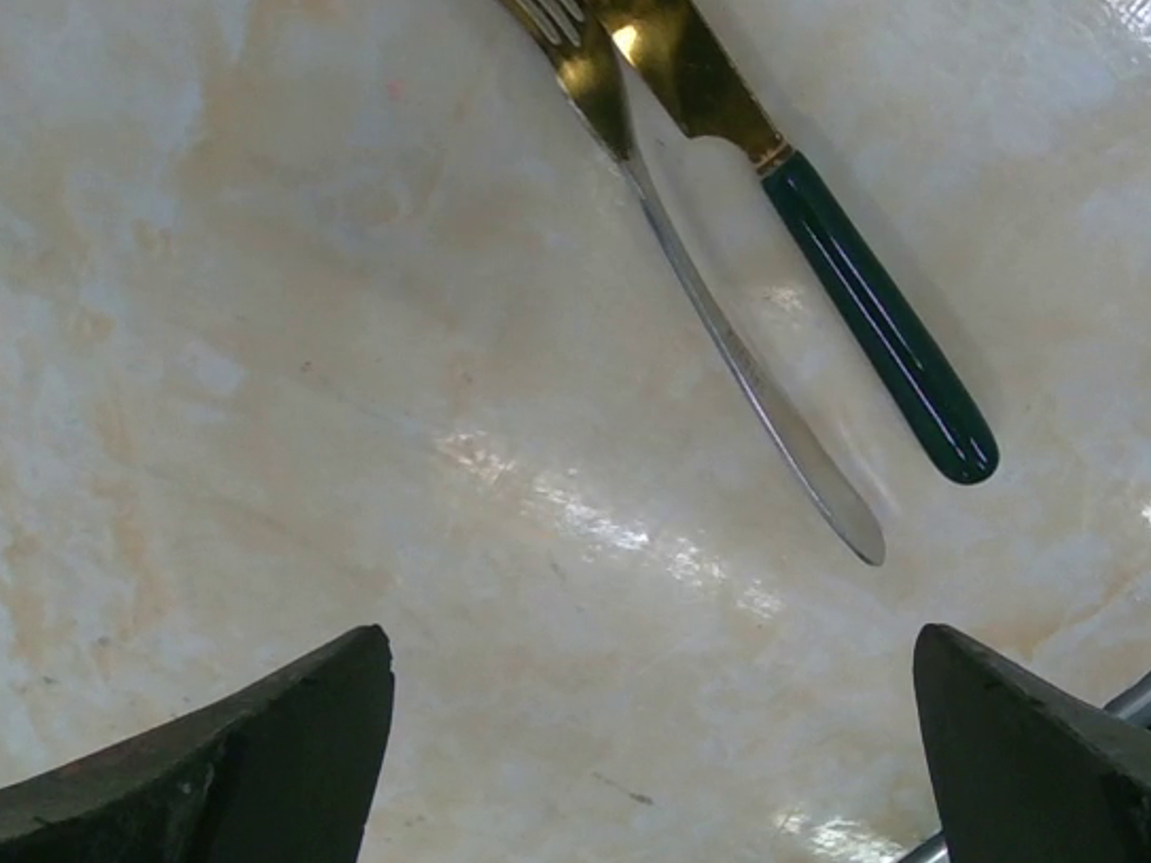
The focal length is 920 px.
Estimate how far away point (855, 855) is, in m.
0.30
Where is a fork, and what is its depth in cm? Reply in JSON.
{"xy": [605, 100], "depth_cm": 16.7}
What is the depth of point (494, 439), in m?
0.21
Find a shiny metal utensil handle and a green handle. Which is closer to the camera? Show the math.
Shiny metal utensil handle: at (817, 471), depth ≈ 21.4 cm
Green handle: at (904, 355), depth ≈ 18.6 cm
Compare the depths: 18.6 < 21.4
Closer to the camera: green handle
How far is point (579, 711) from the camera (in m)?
0.27
